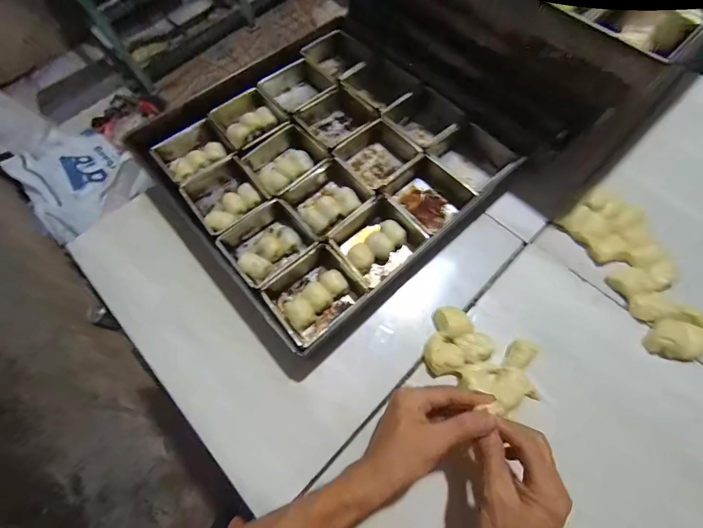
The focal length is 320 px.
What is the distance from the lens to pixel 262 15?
215.1 centimetres

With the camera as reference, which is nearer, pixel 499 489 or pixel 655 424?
pixel 499 489

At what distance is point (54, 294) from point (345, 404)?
1.336 meters

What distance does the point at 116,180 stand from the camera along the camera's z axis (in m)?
1.099

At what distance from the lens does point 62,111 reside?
4.633 ft

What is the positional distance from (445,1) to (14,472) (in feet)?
3.341

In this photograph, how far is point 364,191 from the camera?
1.527ft

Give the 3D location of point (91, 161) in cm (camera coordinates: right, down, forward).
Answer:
(-110.5, -43.3, 135.5)

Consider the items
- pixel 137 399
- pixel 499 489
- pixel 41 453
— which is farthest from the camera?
pixel 137 399

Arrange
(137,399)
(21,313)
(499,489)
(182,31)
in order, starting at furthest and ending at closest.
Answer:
(182,31) > (21,313) > (137,399) > (499,489)

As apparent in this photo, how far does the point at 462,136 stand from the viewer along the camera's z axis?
0.535 metres

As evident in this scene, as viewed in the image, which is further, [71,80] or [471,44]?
[71,80]

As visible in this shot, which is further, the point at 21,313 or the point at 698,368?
the point at 21,313

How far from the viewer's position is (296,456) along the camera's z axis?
40.0cm

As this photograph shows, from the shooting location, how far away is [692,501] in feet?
1.252

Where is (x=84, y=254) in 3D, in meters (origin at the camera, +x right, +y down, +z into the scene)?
(-0.396, -0.014, 0.475)

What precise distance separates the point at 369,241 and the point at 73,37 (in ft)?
8.402

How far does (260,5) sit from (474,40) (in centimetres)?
223.7

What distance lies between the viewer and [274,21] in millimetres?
2218

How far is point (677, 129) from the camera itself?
20.34 inches

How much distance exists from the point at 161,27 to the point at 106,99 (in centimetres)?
81.5

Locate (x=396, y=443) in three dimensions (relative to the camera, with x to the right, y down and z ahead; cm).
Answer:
(4.1, 16.4, 29.3)

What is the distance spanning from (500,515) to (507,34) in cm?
56.1
